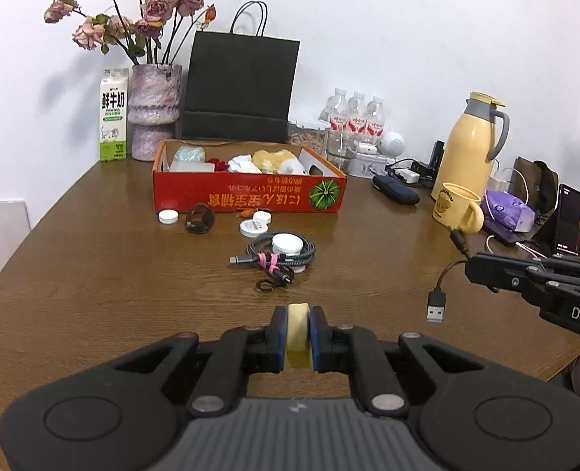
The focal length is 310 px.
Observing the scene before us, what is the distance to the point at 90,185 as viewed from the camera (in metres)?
0.51

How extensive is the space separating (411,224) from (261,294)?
36.7cm

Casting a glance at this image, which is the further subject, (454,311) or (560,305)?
(454,311)

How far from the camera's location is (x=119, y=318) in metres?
0.26

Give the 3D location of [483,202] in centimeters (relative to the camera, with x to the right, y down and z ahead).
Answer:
(51.8, -8.9, 70.5)

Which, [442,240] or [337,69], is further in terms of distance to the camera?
[337,69]

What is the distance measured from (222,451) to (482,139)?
77.7 cm

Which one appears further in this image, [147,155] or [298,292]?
[147,155]

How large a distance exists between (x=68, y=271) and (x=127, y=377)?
0.33m

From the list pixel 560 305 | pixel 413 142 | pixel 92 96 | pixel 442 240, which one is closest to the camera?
pixel 560 305

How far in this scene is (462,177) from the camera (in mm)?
654

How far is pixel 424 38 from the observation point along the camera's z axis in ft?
2.44

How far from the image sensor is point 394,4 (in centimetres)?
67.4

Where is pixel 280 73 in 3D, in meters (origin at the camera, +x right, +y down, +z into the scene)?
(-0.024, -0.373, 0.640)

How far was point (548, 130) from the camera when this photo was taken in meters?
1.00

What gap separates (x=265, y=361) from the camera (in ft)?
0.30

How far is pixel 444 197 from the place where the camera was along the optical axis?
23.03 inches

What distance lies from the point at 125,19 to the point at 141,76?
0.521 ft

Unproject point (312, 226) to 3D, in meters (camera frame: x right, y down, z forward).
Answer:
(0.035, -0.014, 0.489)

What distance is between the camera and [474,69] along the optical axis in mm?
816

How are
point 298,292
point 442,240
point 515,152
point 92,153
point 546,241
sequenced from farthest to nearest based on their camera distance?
1. point 515,152
2. point 92,153
3. point 546,241
4. point 442,240
5. point 298,292

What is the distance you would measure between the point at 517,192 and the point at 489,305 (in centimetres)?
104.9

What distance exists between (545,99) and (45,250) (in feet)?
5.62
